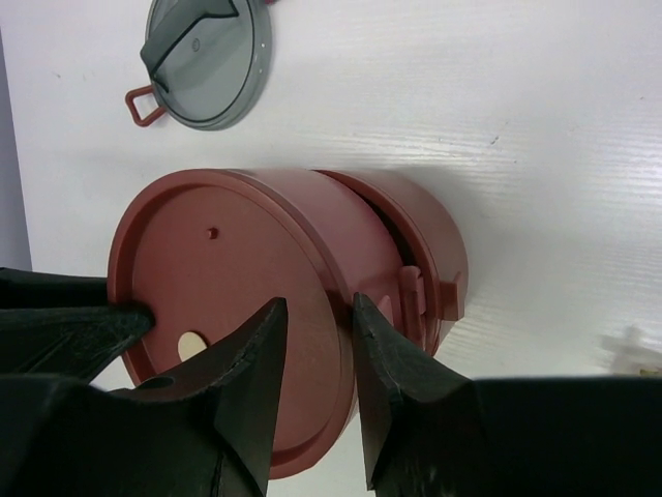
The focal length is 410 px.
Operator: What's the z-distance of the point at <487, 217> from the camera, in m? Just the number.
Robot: 0.275
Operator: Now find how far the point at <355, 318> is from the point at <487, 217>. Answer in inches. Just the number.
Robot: 7.3
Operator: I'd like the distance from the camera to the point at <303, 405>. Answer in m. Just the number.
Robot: 0.178
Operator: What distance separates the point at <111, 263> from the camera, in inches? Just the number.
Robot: 8.5
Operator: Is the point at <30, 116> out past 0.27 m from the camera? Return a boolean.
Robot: True
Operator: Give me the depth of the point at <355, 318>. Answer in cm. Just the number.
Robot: 12.3
